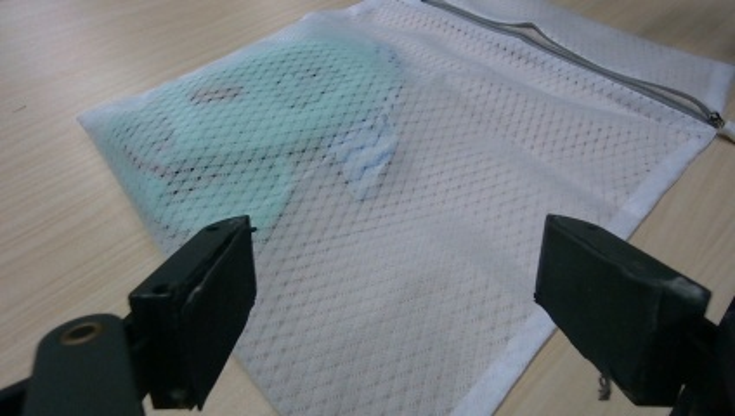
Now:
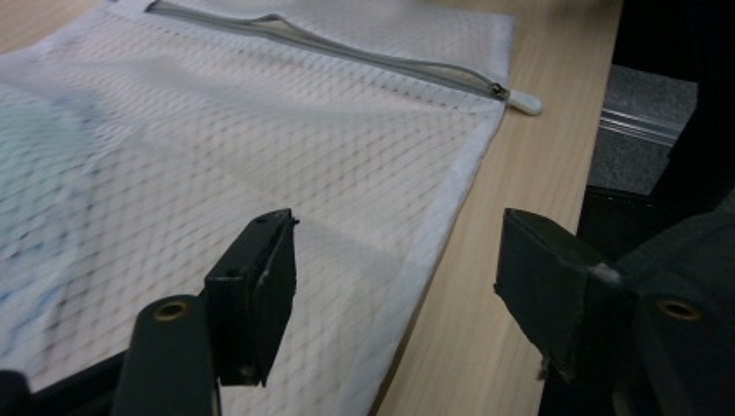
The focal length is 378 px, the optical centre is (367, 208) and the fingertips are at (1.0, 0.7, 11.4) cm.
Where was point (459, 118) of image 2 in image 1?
[674, 132]
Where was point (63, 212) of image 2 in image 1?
[386, 113]
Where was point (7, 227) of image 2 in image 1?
[355, 111]
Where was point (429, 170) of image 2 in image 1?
[643, 160]
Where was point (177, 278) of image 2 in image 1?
[459, 172]
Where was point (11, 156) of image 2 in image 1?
[359, 71]
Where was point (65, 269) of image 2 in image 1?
[392, 144]
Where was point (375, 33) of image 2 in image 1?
[607, 55]
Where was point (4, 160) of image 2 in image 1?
[356, 73]
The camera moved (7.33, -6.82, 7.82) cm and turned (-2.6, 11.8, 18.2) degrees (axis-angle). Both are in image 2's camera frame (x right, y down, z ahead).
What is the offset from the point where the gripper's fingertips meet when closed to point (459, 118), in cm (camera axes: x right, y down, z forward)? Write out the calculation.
In image 1: (674, 132)
Lens distortion: small
With the camera's turn undone = (674, 132) rotated by (2.6, -11.8, -18.2) degrees = (531, 53)
Shift in x = 531 − 459 = 72 px
Pixels from centre = 531 − 367 = 164 px
Depth = (focal length × move right − pixels from centre × move ahead) / shift = (378 × 7.33 − 164 × 7.82) / 72 = (2770.74 − 1282.48) / 72 = 1488.26 / 72 = 20.7 cm
Right of the camera = (x − centre x) × depth / focal length = (459 − 367) × 20.7 / 378 = 5.0 cm
Down from the camera = (y − centre y) × depth / focal length = (118 − 208) × 20.7 / 378 = -4.9 cm
From the fingertips = (right, down, depth) − fingertips = (5.0, -4.9, 20.7) − (1.0, 0.7, 11.4) = (4.0, -5.6, 9.3) cm
Is that point where the fingertips would close? no
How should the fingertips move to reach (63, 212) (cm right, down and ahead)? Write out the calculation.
In image 1: (386, 113)
Lens distortion: small
With the camera's turn undone = (386, 113) rotated by (2.6, -11.8, -18.2) degrees = (274, 104)
Shift in x = 274 − 63 = 211 px
Pixels from centre = 274 − 367 = -93 px
Depth = (focal length × move right − pixels from centre × move ahead) / shift = (378 × 7.33 − (-93) × 7.82) / 211 = (2770.74 − (-727.26)) / 211 = 3498 / 211 = 16.6 cm
Right of the camera ≈ -13.6 cm
Down from the camera ≈ 0.2 cm
From the fingertips = (right, down, depth) − fingertips = (-13.6, 0.2, 16.6) − (1.0, 0.7, 11.4) = (-14.6, -0.5, 5.2) cm
Is that point where the fingertips would close? no
